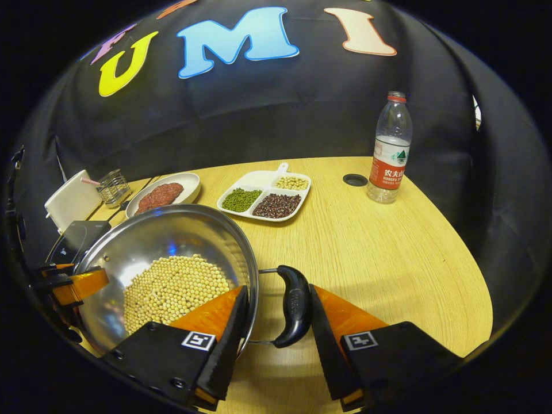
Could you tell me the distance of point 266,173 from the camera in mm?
431

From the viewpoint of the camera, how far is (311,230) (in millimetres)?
281

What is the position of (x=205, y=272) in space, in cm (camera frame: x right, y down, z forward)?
(-8.9, 9.4, 20.8)

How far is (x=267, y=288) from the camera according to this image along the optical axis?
0.671 feet

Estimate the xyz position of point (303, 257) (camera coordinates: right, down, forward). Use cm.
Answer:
(3.7, 7.7, 23.9)

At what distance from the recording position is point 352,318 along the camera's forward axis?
84mm

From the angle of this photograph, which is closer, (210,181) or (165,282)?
(165,282)

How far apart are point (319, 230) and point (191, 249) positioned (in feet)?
0.64

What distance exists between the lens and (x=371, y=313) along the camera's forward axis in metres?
0.15

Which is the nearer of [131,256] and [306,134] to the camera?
[131,256]

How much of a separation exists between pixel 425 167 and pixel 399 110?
43.4cm

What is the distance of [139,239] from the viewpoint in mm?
223

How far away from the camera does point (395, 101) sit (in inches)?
8.16

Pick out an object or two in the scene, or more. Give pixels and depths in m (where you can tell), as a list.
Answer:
- black induction cooktop (73, 238)
- water bottle (390, 149)
- steel pot (168, 236): 0.235 m

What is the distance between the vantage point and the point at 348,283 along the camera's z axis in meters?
0.19

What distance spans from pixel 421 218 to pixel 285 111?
0.45m

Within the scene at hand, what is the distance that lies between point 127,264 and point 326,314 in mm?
286

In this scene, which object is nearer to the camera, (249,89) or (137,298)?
(137,298)
